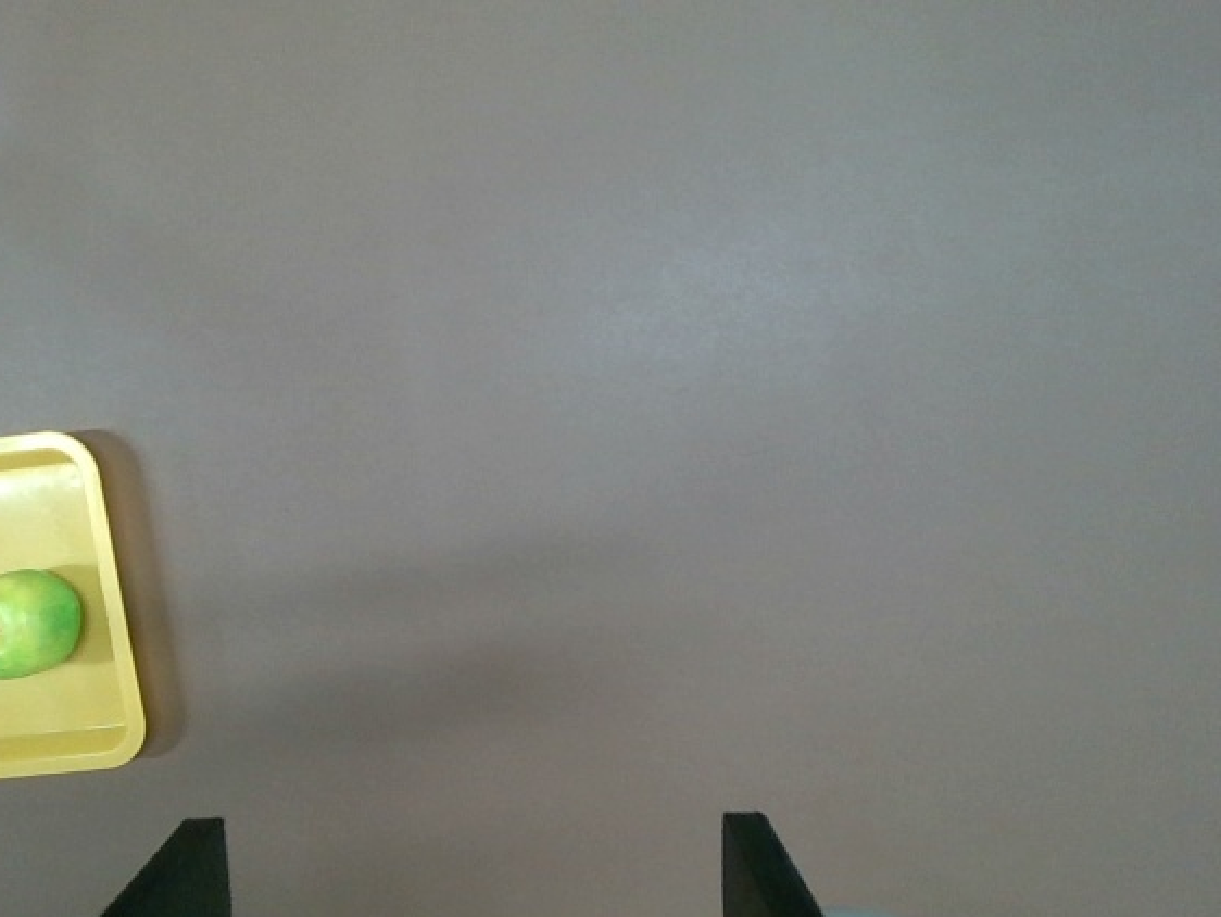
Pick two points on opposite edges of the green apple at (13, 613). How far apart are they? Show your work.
True size ≈ 7.6 cm
Edge pixels: (4, 573), (29, 675)
Apparent size = √((29 − 4)² + (675 − 573)²) = 105 px
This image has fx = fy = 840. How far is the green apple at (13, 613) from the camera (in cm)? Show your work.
Distance = focal length × true size / apparent size = 840 × 7.6 / 105 = 60.8 cm
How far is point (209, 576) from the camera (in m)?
0.65
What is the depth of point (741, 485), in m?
0.62
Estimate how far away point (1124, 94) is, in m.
0.56
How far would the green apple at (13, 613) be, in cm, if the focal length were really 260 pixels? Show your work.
Distance = focal length × true size / apparent size = 260 × 7.6 / 105 = 18.8 cm
